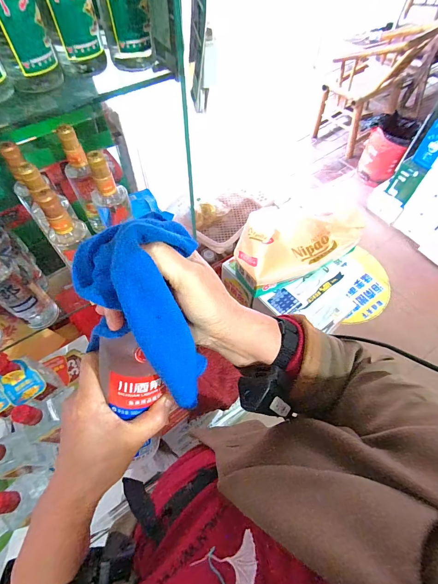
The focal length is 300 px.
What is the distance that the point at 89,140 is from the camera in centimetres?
66.3

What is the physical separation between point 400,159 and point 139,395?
2.027 metres

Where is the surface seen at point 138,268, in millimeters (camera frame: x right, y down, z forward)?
(-55, -16, 205)

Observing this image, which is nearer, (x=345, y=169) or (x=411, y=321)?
(x=411, y=321)

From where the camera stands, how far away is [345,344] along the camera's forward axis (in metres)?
0.350

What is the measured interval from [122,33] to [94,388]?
0.431m

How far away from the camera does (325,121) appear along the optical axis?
2272 millimetres

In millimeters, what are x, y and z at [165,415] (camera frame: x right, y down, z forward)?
(-51, 117, 286)

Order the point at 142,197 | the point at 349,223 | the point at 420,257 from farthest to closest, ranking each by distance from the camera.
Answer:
the point at 420,257, the point at 142,197, the point at 349,223

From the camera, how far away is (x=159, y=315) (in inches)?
8.67

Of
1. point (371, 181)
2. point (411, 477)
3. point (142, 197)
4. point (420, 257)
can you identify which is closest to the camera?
point (411, 477)

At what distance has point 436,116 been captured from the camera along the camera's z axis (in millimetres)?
1504

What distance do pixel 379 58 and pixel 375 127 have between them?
69.6 centimetres

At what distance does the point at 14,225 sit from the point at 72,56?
1.452ft

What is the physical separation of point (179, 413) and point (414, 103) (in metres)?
2.636

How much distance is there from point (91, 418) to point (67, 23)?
45.0 centimetres

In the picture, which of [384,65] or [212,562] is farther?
[384,65]

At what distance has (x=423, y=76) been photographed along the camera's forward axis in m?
1.978

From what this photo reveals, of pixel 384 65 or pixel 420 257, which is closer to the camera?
pixel 420 257

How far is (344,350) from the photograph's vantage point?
1.119 feet

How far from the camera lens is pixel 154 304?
215 millimetres

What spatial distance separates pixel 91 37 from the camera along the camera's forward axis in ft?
1.262

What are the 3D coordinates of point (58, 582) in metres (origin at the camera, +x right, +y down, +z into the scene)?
(-0.126, 0.227, 0.235)
